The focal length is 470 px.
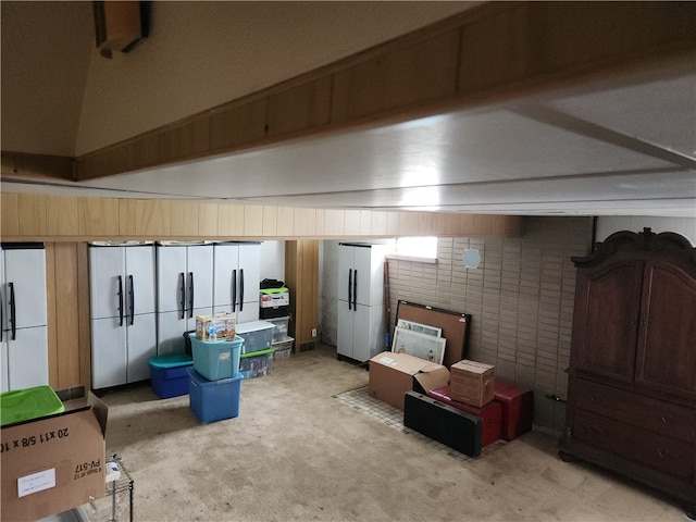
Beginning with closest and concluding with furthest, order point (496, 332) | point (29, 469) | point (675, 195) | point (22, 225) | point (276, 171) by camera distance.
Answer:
point (276, 171), point (675, 195), point (29, 469), point (22, 225), point (496, 332)

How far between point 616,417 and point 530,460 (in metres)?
0.82

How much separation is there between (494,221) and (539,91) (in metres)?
4.74

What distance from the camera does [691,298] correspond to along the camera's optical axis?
3324mm

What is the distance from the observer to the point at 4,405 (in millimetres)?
2002

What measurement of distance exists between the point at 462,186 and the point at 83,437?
1.75 metres

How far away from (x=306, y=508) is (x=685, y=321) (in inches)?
120

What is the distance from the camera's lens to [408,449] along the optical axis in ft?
13.8

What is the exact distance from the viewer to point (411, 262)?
608 centimetres

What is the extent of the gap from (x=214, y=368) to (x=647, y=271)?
3.90 metres

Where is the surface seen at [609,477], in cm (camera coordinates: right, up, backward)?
(214, -178, -381)

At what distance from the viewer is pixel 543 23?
0.23 m

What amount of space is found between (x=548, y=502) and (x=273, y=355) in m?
3.92

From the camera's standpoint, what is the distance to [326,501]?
3.44 metres

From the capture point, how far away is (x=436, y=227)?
15.0ft

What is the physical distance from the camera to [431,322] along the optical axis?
576cm

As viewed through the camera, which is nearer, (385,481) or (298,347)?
(385,481)

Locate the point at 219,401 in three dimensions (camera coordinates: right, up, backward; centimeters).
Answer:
(-128, -140, -462)

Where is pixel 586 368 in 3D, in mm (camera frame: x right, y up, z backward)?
(1996, -896, -3895)

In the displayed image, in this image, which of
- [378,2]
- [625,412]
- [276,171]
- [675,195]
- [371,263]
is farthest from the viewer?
[371,263]

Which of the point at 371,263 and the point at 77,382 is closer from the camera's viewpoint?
the point at 77,382

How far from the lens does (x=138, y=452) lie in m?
3.99
